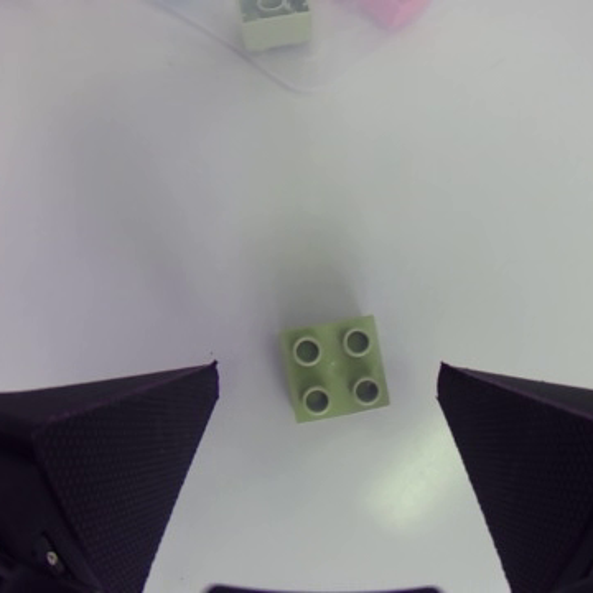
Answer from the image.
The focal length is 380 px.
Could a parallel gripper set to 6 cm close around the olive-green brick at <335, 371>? yes
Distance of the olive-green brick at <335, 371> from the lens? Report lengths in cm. about 11.7 cm
